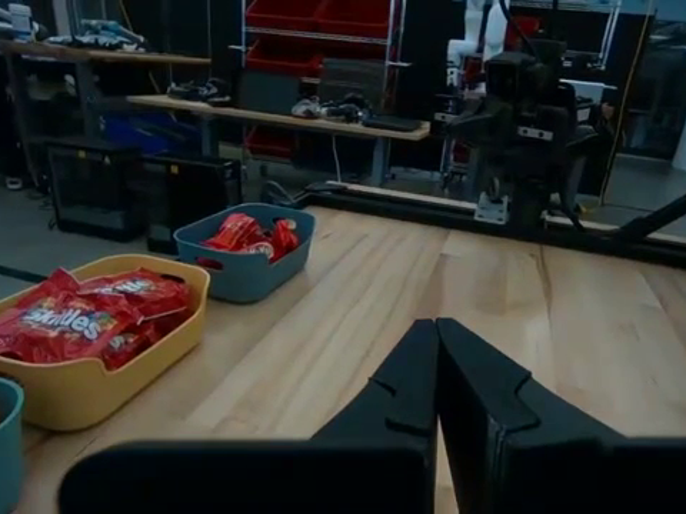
What's the depth to the yellow bowl seen at (79,391)?
A. 0.64 m B. 0.30 m
B.
What's the straight distance from the yellow bowl seen at (79,391) over to the spot at pixel (13,234)?
A. 5.64 m B. 10.46 m C. 3.04 m D. 19.40 m
C.
Please report the distance between the lens and the spot at pixel (212,39).
A. 1.95 m B. 3.97 m
B.
What is the direct line distance between the spot at pixel (456,159) and the spot at pixel (212,39)?
A. 0.28 m B. 2.27 m C. 0.56 m D. 1.12 m
B.
